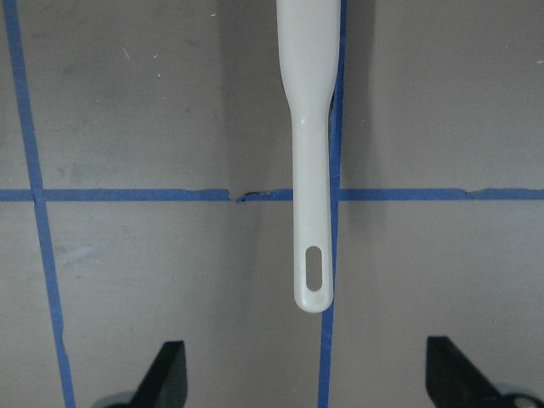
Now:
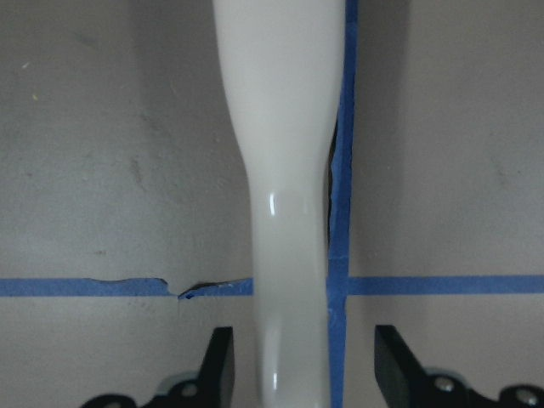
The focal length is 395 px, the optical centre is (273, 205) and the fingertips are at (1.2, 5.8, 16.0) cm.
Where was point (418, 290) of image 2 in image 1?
[381, 197]
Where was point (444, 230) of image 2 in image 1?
[396, 159]
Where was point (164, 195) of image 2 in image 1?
[231, 136]
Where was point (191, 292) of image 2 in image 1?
[244, 197]
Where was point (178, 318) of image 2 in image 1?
[235, 215]
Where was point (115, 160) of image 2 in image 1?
[203, 114]
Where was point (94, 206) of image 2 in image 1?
[189, 142]
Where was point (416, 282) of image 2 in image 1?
[379, 192]
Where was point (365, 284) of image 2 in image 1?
[349, 193]
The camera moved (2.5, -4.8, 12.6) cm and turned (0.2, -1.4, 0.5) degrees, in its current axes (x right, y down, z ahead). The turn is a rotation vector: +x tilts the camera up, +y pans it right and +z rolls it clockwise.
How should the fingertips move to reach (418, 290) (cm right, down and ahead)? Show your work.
Match in image 1: (381, 197)
Lens distortion: small
Corrected for the turn = (381, 197) rotated by (-0.2, 1.4, -0.5) degrees = (391, 197)
Parallax in y = 197 − 290 = -93 px
Pixels from centre = 197 − 205 = -8 px
Depth = (focal length × move down − pixels from centre × move ahead) ÷ parallax = (395 × (-4.8) − (-8) × 12.6) ÷ (-93) = (-1896 − (-100.8)) ÷ (-93) = -1795.2 ÷ (-93) = 19.3 cm
Right of the camera = (x − centre x) × depth ÷ focal length = (418 − 273) × 19.3 ÷ 395 = 7.1 cm
Down from the camera = (y − centre y) × depth ÷ focal length = (290 − 205) × 19.3 ÷ 395 = 4.2 cm
From the fingertips = (right, down, depth) − fingertips = (7.1, 4.2, 19.3) − (1.2, 5.8, 16.0) = (5.9, -1.6, 3.3) cm
Between the fingers? no
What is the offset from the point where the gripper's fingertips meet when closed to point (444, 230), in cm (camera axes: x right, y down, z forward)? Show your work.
Match in image 1: (396, 159)
Lens distortion: small
Corrected for the turn = (396, 159) rotated by (-0.2, 1.4, -0.5) degrees = (406, 159)
Parallax in y = 159 − 230 = -71 px
Pixels from centre = 159 − 205 = -46 px
Depth = (focal length × move down − pixels from centre × move ahead) ÷ parallax = (395 × (-4.8) − (-46) × 12.6) ÷ (-71) = (-1896 − (-579.6)) ÷ (-71) = -1316.4 ÷ (-71) = 18.5 cm
Right of the camera = (x − centre x) × depth ÷ focal length = (444 − 273) × 18.5 ÷ 395 = 8.0 cm
Down from the camera = (y − centre y) × depth ÷ focal length = (230 − 205) × 18.5 ÷ 395 = 1.2 cm
From the fingertips = (right, down, depth) − fingertips = (8.0, 1.2, 18.5) − (1.2, 5.8, 16.0) = (6.8, -4.6, 2.5) cm
Between the fingers? no
